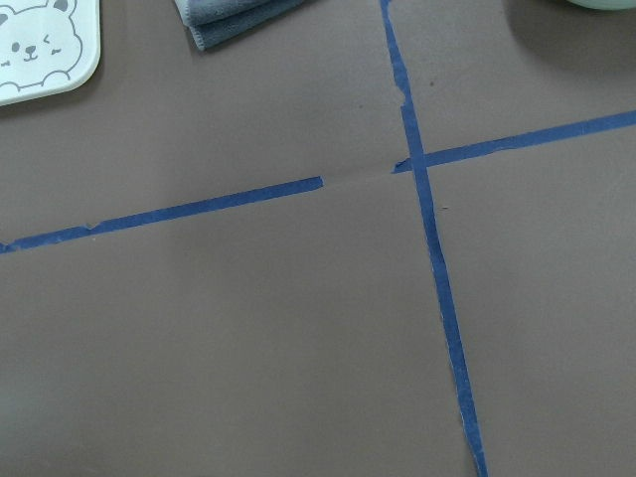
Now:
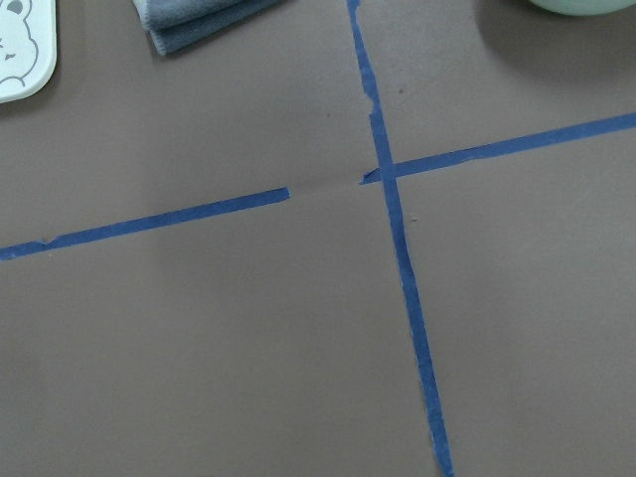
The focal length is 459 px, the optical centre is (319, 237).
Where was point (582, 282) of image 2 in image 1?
[611, 269]
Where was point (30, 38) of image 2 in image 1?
[75, 34]
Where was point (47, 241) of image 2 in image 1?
[91, 227]
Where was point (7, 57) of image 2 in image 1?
[53, 52]
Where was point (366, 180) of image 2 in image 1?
[397, 169]
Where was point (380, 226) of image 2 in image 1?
[411, 213]
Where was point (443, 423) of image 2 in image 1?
[472, 405]
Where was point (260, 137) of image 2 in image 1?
[295, 128]
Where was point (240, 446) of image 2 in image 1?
[275, 424]
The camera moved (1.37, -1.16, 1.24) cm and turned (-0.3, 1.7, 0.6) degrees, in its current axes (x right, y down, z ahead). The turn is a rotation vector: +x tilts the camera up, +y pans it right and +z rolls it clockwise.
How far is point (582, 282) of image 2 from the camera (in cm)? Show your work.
Match in image 1: (611, 269)
Lens distortion: small
With the camera's turn undone = (611, 269) rotated by (0.3, -1.7, -0.6) degrees = (592, 263)
Shift in y = 263 - 282 = -19 px
Pixels from centre = 263 - 237 = 26 px
Depth = (focal length · move down - pixels from centre · move ahead) / shift = (459 · (-1.16) - 26 · 1.24) / (-19) = (-532.44 - 32.24) / (-19) = -564.68 / (-19) = 29.7 cm
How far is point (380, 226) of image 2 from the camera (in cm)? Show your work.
Match in image 1: (411, 213)
Lens distortion: small
With the camera's turn undone = (411, 213) rotated by (0.3, -1.7, -0.6) degrees = (397, 210)
Shift in x = 397 - 380 = 17 px
Pixels from centre = 397 - 319 = 78 px
Depth = (focal length · move right - pixels from centre · move ahead) / shift = (459 · 1.37 - 78 · 1.24) / 17 = (628.83 - 96.72) / 17 = 532.11 / 17 = 31.3 cm
